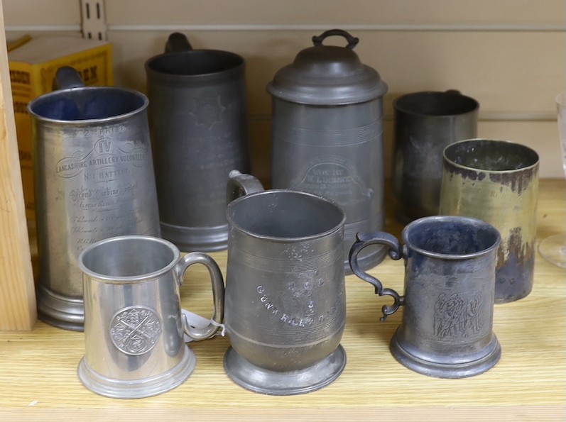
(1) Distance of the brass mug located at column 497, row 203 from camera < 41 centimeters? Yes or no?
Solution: No
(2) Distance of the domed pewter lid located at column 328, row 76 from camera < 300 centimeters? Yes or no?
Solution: Yes
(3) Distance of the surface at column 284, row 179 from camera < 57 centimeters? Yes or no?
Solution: No
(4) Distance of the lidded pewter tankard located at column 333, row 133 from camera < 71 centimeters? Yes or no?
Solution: No
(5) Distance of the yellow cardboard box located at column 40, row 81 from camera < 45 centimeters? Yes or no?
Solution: No
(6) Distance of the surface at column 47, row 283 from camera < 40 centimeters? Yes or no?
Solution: No
